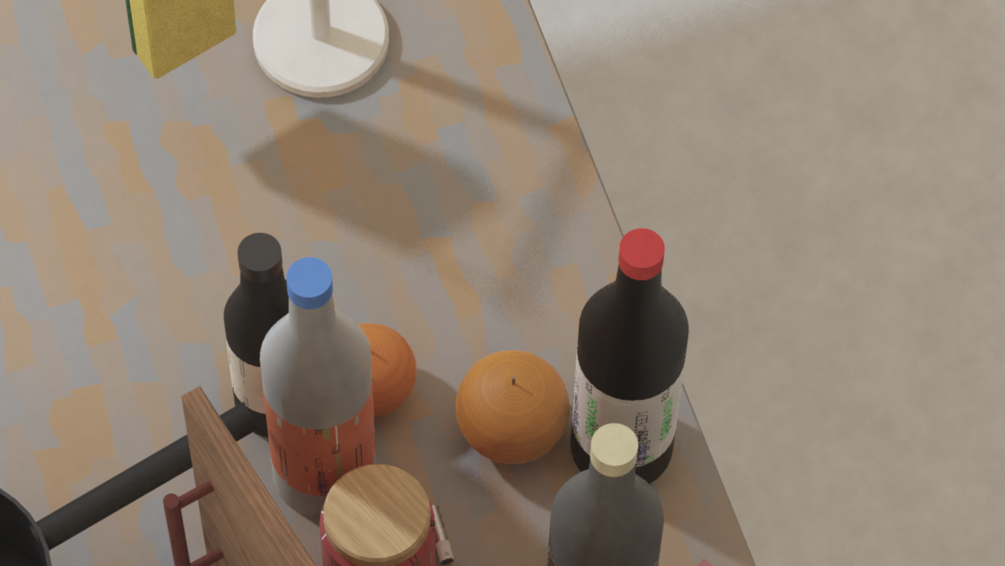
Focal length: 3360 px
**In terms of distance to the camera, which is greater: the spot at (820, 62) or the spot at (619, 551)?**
the spot at (820, 62)

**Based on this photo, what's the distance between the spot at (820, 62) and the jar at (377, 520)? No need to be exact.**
4 ft

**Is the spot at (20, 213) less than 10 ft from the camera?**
yes

